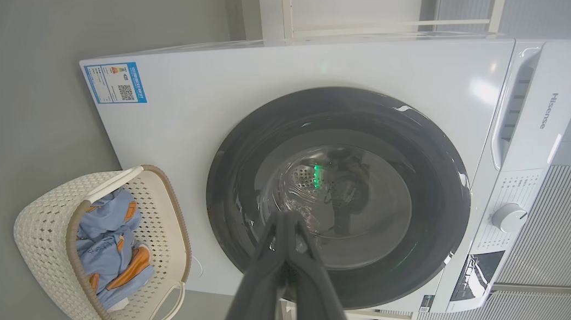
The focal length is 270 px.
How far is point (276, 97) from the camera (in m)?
0.420
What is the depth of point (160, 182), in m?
0.509
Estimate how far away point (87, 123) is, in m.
0.493
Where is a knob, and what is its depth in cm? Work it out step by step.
Location: (509, 216)
Edge pixels: (500, 229), (519, 205)
Span in pixels = √((519 − 500)² + (229 − 205)²) = 31 px
True span ≈ 5.1 cm
Distance = focal length × true span ÷ span in pixels = 270 × 5.1 ÷ 31 = 44.4 cm
